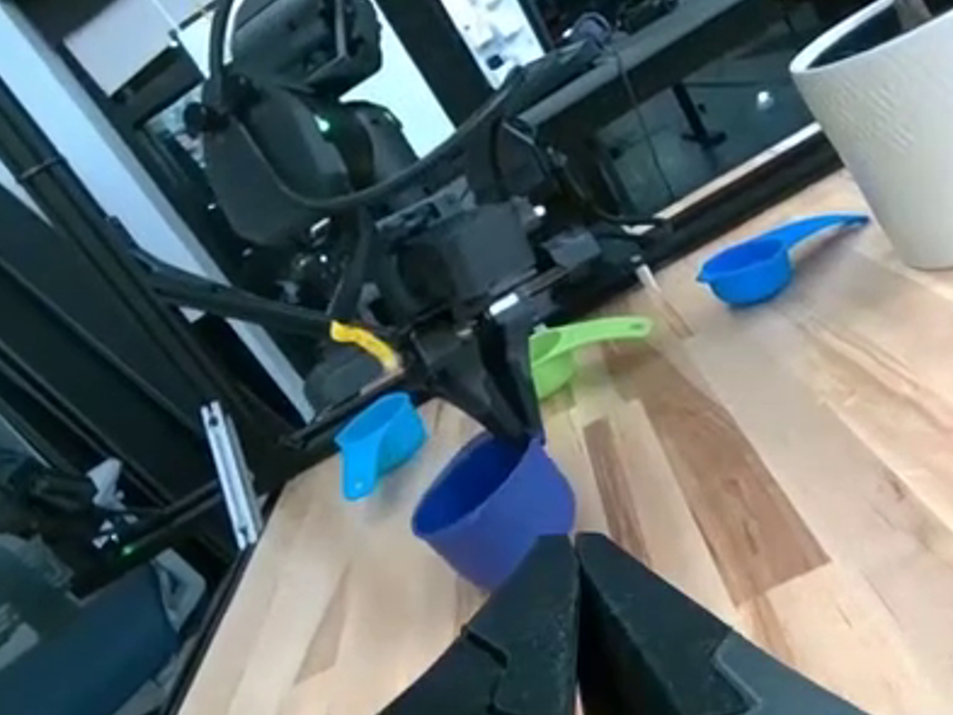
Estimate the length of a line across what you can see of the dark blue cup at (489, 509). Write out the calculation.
Actual size ≈ 7.8 cm
Edges: (436, 550), (552, 462)
Apparent size = √((552 - 436)² + (550 - 462)²) = 146 px
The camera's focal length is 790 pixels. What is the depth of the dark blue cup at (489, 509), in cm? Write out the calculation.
Depth = focal length · actual size / apparent size = 790 · 7.8 / 146 = 42.2 cm
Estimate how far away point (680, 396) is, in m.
0.510
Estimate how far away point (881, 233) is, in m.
0.545
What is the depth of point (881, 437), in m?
0.371
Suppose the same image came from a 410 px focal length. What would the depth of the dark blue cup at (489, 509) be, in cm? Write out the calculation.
Depth = focal length · actual size / apparent size = 410 · 7.8 / 146 = 21.9 cm
